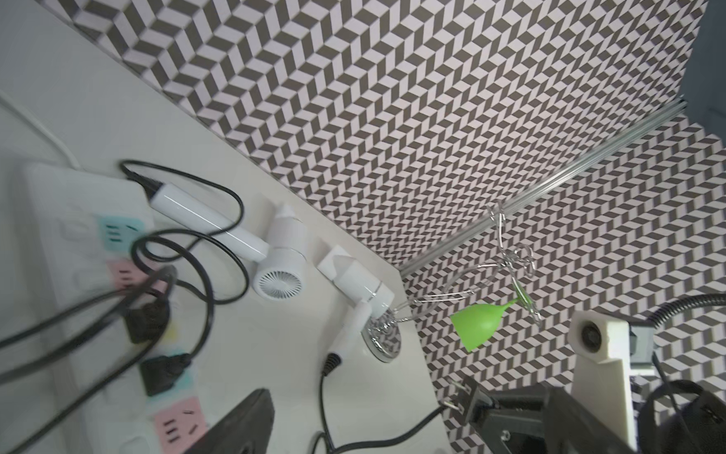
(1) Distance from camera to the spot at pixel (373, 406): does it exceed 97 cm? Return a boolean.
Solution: False
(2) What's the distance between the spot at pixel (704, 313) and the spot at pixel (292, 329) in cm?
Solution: 85.6
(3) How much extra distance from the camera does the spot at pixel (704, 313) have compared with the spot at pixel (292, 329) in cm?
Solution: 7.2
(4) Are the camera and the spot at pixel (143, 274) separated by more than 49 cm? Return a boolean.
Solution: False
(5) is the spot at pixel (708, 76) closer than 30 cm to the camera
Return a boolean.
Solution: False
